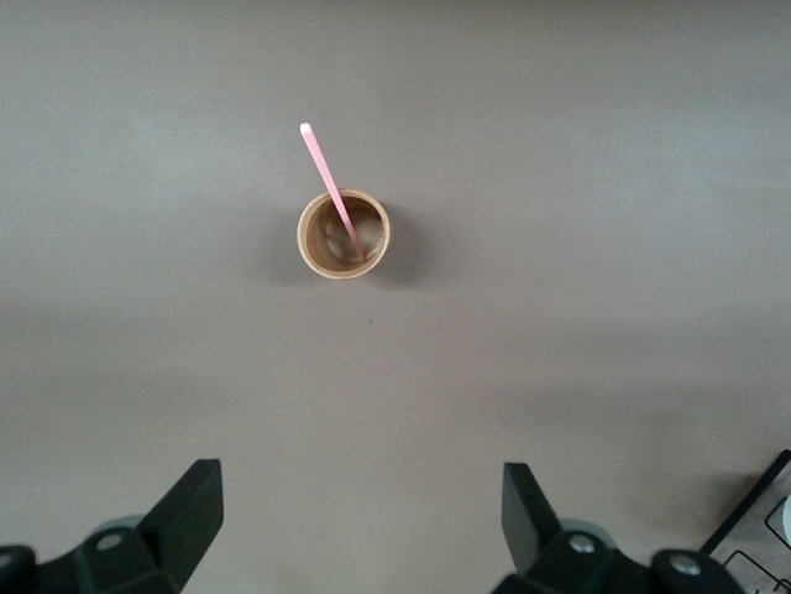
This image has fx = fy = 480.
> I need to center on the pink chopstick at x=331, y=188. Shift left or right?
Left, I think.
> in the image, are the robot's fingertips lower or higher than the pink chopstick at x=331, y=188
The robot's fingertips are lower in the image.
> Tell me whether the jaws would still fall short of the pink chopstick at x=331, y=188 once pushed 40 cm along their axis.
nope
